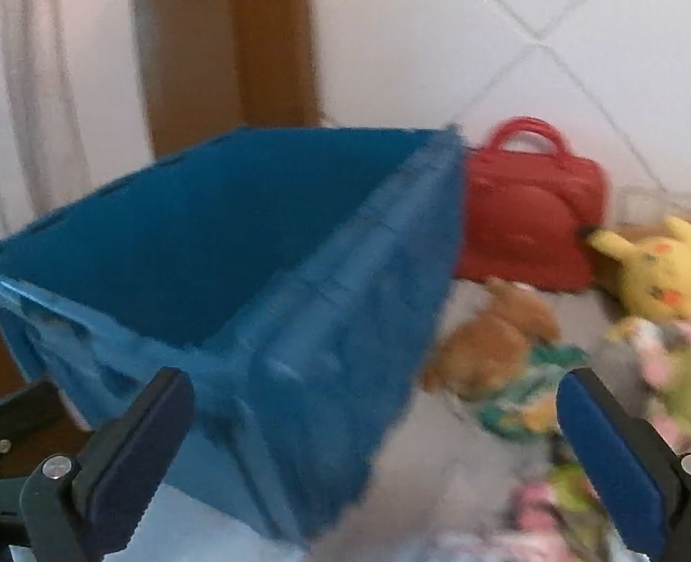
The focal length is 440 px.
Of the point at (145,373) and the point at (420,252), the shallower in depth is the point at (145,373).
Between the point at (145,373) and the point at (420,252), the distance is 28 centimeters.
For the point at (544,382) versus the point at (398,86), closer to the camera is the point at (544,382).
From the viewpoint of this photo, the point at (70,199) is 131 centimeters away.
